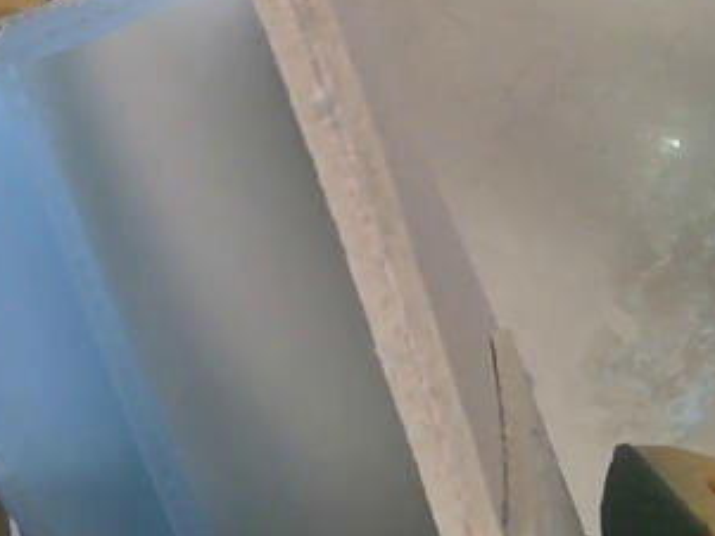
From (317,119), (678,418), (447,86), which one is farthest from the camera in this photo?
(447,86)

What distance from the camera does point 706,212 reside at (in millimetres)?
389

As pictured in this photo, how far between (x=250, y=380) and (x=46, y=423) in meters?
0.018

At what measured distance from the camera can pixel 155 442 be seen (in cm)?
8.5

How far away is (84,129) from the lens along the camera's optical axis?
0.075 meters

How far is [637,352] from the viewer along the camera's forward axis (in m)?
0.368

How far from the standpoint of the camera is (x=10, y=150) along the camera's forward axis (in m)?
0.075

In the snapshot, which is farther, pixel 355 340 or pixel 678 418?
pixel 678 418

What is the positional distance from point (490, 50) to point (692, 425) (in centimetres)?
23.9

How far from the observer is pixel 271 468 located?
0.287 feet

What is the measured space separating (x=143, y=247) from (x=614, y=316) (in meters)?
0.324

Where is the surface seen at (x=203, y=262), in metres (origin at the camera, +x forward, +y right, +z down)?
(0.081, -0.013, -0.001)

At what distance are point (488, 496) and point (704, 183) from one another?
0.361 m

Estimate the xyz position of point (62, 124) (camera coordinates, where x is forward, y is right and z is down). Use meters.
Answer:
(0.075, -0.024, -0.012)

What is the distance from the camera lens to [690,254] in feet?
1.251

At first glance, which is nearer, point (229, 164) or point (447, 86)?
point (229, 164)

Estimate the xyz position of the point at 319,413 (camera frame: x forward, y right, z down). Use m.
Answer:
(0.086, -0.004, 0.013)

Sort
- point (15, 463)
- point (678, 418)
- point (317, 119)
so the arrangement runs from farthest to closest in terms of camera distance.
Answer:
1. point (678, 418)
2. point (15, 463)
3. point (317, 119)

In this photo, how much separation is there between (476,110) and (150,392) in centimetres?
41.5

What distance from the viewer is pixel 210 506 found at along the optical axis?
0.088m

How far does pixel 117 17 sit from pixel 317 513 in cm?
4.9

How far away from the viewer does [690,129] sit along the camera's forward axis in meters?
0.416

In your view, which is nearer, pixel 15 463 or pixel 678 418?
pixel 15 463
